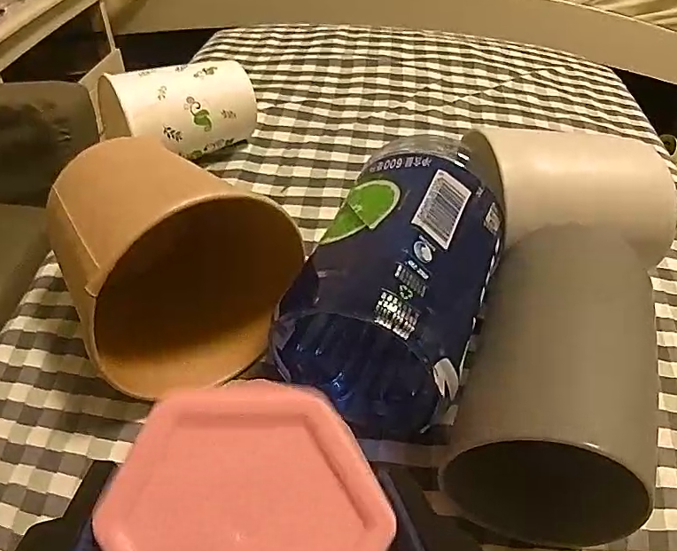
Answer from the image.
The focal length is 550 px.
1. Which one is closer up, pixel <441, 26> or the grey cup at <564, 359>?
The grey cup at <564, 359>, by the look of it.
2. For the white patterned cup at <182, 106> and the pink hexagonal cup at <245, 519>, whose distance to the camera is larger?
I'd go with the white patterned cup.
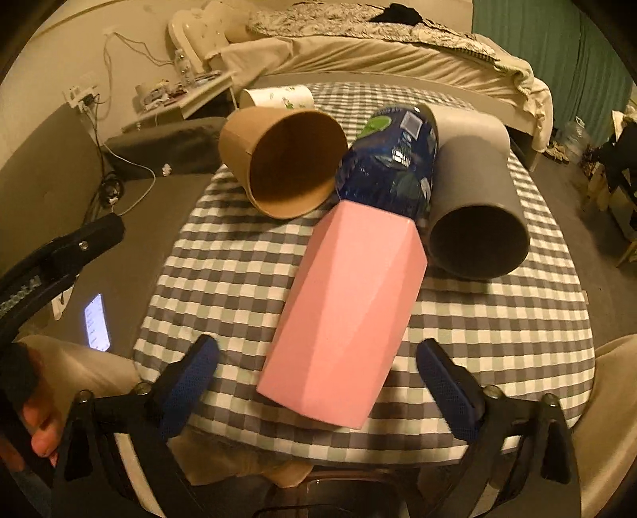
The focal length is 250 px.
3. Which one is closer up, the pink faceted cup at <344, 307> or the brown paper cup at <287, 163>?
The pink faceted cup, by the look of it.
4. For the blue bottle at <392, 171> and the checked tablecloth at <223, 275>, whose distance to the camera is larger?
I'd go with the checked tablecloth.
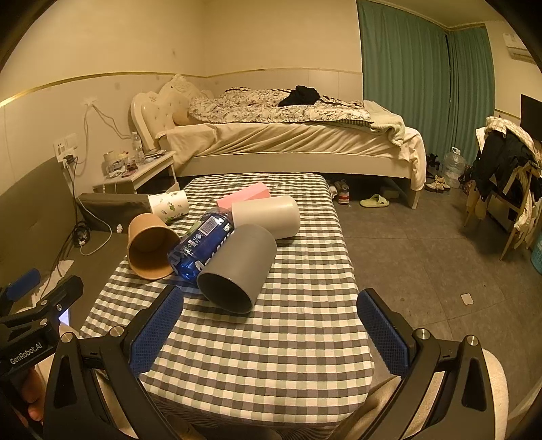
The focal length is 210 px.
5. Which one is closer up, the blue bottle at <203, 243> or the white floral cup at <168, 204>?
The blue bottle, by the look of it.
6. For the bed at <288, 142> and the brown paper cup at <149, 246>, whose distance to the camera is larger?
I'd go with the bed.
